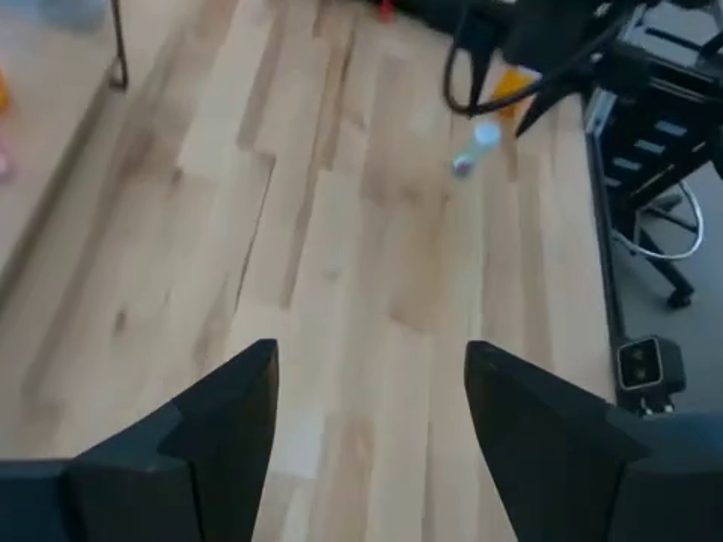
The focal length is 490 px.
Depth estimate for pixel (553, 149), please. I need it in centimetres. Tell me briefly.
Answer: The z-distance from the camera to pixel (553, 149) is 60.8 centimetres.
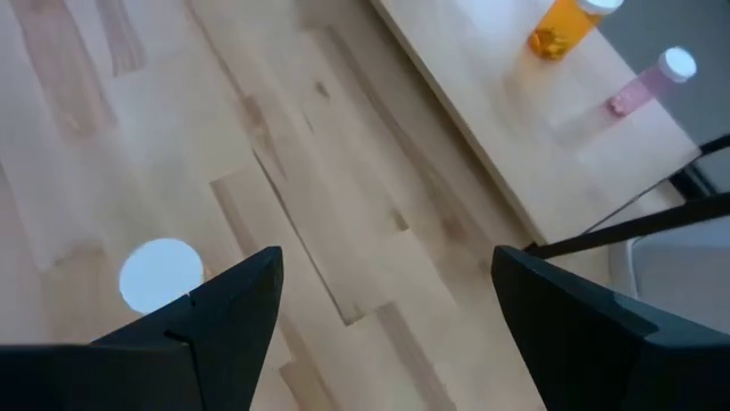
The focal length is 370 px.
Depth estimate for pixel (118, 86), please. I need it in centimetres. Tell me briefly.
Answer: The z-distance from the camera to pixel (118, 86) is 32.1 centimetres.
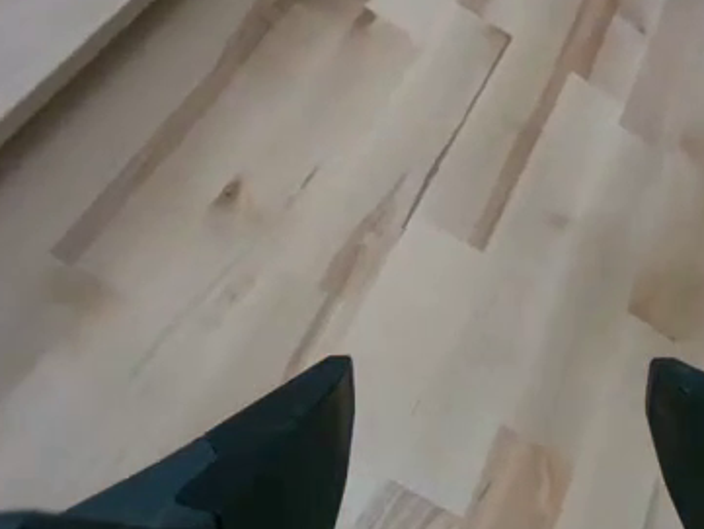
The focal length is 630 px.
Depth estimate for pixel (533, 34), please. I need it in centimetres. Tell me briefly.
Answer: The z-distance from the camera to pixel (533, 34) is 41.1 centimetres.
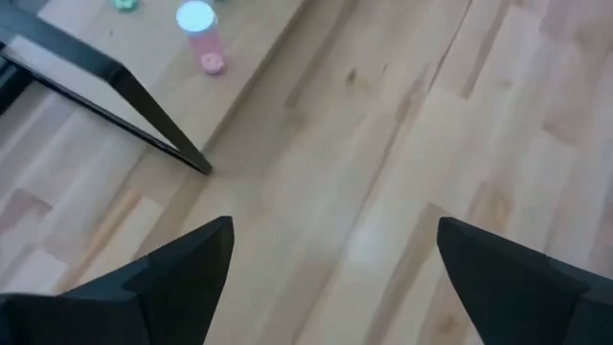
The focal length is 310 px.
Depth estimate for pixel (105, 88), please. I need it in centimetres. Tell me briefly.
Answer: The z-distance from the camera to pixel (105, 88) is 26.6 centimetres.
